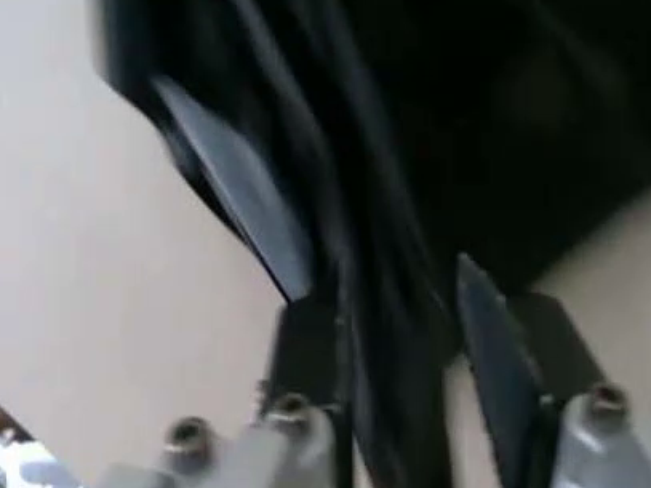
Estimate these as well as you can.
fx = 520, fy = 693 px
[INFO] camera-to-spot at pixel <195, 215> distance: 46.5 cm
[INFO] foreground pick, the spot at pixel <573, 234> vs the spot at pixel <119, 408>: The spot at pixel <573, 234>
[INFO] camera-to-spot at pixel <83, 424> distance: 61.8 cm
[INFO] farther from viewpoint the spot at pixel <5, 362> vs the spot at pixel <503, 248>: The spot at pixel <5, 362>
